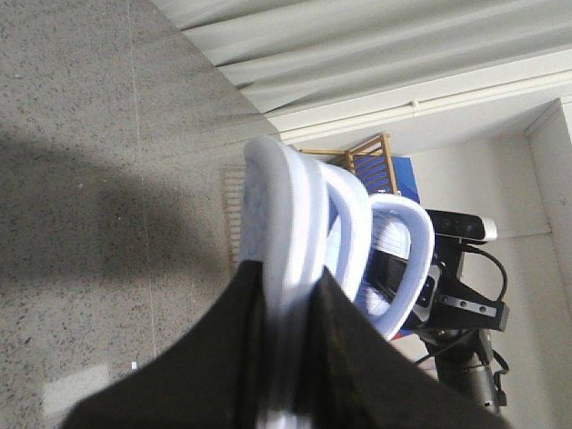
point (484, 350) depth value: 18.8 in.
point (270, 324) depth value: 4.0 in.
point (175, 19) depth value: 25.2 in.
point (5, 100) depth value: 12.9 in.
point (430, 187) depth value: 65.4 in.
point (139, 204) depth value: 18.7 in.
